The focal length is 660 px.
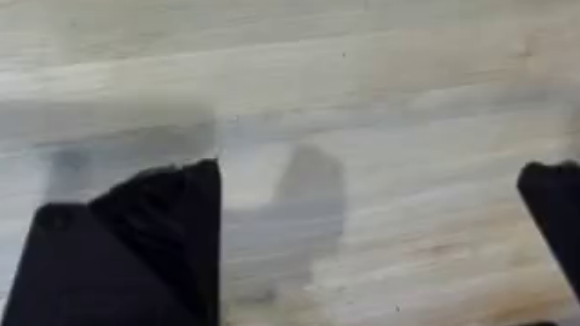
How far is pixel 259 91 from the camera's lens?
0.443 metres

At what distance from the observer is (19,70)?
393mm

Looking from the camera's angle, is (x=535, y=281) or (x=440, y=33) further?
(x=535, y=281)

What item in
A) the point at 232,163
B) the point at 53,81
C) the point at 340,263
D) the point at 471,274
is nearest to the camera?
the point at 53,81

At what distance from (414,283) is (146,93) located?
0.757 feet

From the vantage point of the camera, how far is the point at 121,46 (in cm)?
41.2

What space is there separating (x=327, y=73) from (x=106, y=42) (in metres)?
0.150

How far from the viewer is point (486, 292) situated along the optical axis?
1.658ft

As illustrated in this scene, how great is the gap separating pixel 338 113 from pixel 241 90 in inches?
2.77

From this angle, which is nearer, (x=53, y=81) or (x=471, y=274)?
(x=53, y=81)

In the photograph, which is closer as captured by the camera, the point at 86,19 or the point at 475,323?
the point at 86,19

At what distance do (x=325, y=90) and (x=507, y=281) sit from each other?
0.198m

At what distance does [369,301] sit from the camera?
475 millimetres

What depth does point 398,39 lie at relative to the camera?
1.556ft

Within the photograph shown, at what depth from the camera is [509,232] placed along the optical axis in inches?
20.05

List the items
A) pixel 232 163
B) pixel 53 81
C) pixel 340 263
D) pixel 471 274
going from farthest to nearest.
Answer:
pixel 471 274
pixel 340 263
pixel 232 163
pixel 53 81

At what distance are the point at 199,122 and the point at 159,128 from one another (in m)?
0.027

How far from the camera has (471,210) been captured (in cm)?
49.9

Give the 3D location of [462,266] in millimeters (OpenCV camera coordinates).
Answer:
(122, 74, 498)

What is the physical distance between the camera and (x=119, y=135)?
0.415m

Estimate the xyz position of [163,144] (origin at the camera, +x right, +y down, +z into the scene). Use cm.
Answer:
(-8.2, -1.2, 42.4)

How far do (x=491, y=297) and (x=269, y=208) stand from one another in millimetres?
182

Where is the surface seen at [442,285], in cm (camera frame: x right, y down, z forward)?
(10.7, 8.6, 49.3)
